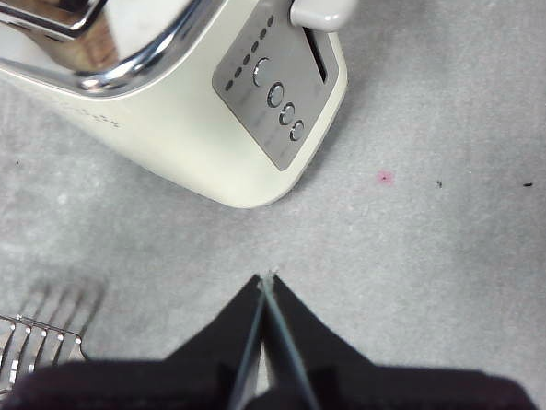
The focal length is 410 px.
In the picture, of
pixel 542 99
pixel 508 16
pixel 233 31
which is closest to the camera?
pixel 233 31

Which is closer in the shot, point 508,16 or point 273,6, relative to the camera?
point 273,6

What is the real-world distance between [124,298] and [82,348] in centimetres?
5.4

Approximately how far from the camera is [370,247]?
0.959 ft

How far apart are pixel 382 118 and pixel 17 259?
0.357 metres

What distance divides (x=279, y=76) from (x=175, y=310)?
201 millimetres

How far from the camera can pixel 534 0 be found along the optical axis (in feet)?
1.013

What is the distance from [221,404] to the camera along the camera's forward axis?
6.0 centimetres

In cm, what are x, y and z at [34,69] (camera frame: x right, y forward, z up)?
(-10.6, 18.6, 6.1)

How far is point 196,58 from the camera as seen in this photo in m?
0.175

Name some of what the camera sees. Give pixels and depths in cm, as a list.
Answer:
- lever (322,3): 19.7 cm
- toaster (156,121): 19.3 cm
- rack (17,352): 36.8 cm

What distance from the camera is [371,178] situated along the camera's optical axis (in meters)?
0.308

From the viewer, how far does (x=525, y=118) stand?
28.5cm

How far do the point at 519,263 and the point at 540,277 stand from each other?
1.4cm

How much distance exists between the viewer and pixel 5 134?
18.17 inches

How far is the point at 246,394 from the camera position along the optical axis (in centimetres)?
8.9

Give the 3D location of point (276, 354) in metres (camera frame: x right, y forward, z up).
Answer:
(0.001, 0.103, -0.037)

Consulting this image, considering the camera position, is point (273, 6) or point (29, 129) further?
point (29, 129)
